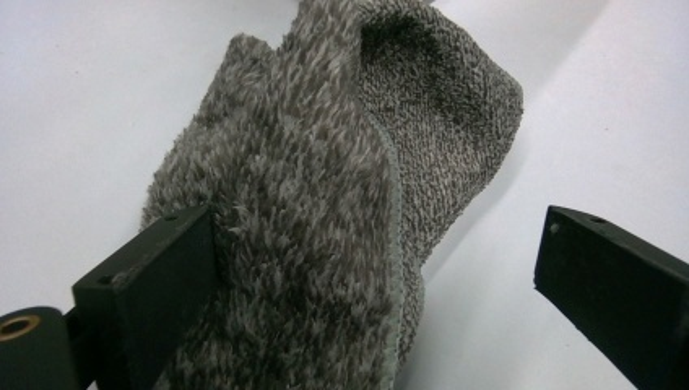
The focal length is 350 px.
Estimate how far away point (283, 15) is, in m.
0.223
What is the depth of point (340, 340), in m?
0.092
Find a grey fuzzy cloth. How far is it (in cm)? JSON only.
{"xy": [338, 151], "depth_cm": 9.6}
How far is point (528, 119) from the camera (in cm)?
19.0
